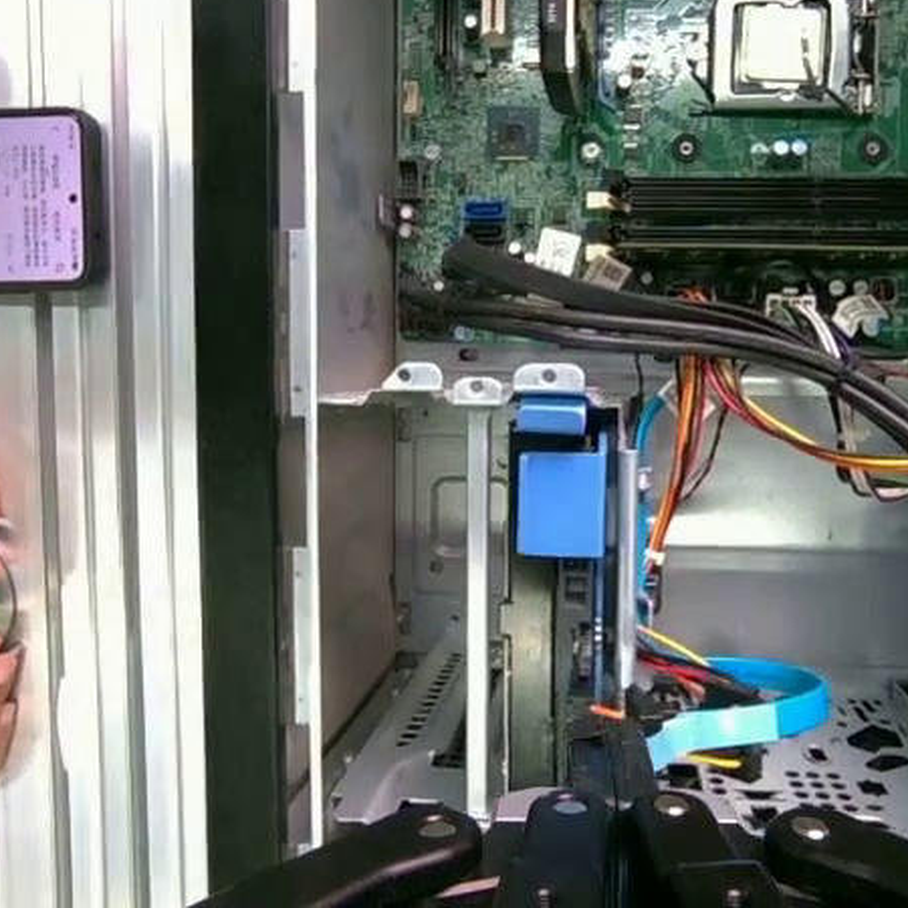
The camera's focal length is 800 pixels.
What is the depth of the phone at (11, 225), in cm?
34.7
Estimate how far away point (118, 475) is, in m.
0.371
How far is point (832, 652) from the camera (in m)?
0.350
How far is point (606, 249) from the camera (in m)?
0.311
